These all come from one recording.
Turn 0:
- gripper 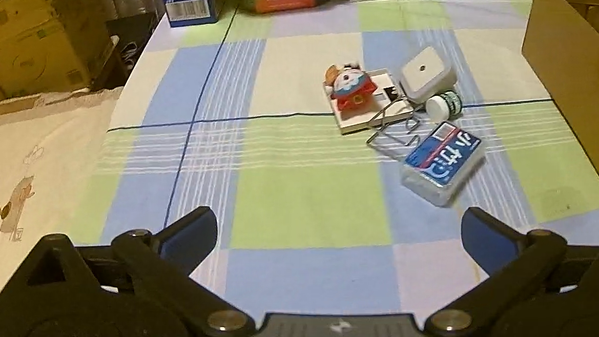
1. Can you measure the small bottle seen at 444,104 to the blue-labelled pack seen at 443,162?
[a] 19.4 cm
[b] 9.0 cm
[b]
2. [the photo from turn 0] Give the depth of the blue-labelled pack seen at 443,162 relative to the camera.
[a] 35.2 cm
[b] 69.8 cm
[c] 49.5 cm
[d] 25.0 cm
[a]
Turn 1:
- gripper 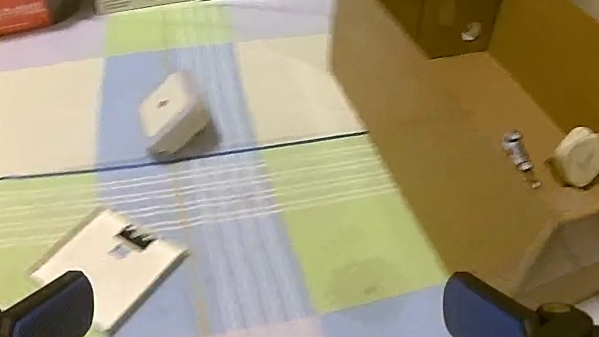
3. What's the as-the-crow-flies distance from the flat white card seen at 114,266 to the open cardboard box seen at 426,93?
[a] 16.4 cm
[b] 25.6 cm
[b]
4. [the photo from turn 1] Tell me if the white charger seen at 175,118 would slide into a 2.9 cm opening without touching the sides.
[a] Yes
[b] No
[b]
